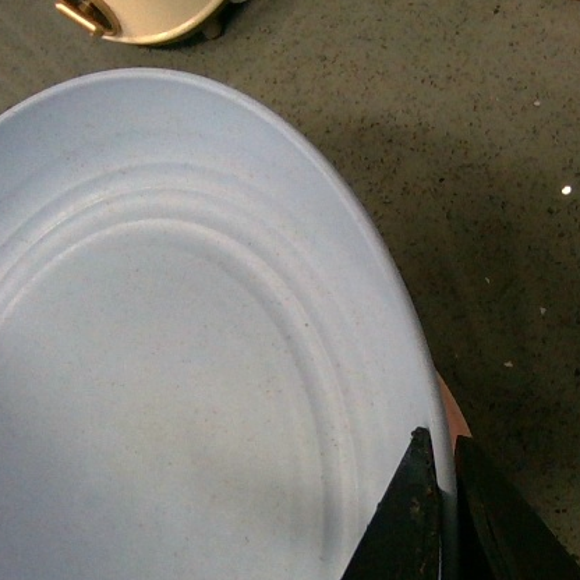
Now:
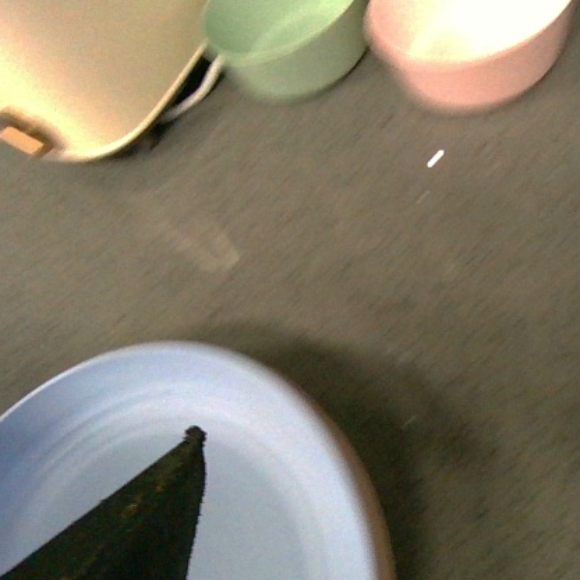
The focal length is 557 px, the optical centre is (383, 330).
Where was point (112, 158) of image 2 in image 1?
[174, 45]
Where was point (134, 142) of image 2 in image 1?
[198, 28]
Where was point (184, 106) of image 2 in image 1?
out of view
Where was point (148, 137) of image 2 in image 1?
[213, 23]
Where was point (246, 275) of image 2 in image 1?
hidden
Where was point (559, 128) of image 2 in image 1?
out of view
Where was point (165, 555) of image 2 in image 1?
on the gripper
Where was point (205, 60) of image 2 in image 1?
out of view
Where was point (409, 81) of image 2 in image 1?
out of view
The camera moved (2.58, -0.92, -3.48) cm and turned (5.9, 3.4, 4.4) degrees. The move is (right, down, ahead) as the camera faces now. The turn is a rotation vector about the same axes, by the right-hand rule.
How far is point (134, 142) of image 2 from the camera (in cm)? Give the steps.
In image 1: (198, 28)
Lens distortion: small
With the camera's turn undone = (198, 28) rotated by (-5.9, -3.4, -4.4) degrees = (150, 108)
Parallax in y = 108 - 142 = -34 px
Pixels from centre = 108 - 330 = -222 px
Depth = (focal length · move down - pixels from centre · move ahead) / parallax = (557 · (-0.92) - (-222) · (-3.48)) / (-34) = (-512.44 - 772.56) / (-34) = -1285 / (-34) = 37.8 cm
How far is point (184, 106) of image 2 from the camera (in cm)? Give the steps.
In image 1: out of view, so can't triangulate
Depth ≈ 38.5 cm
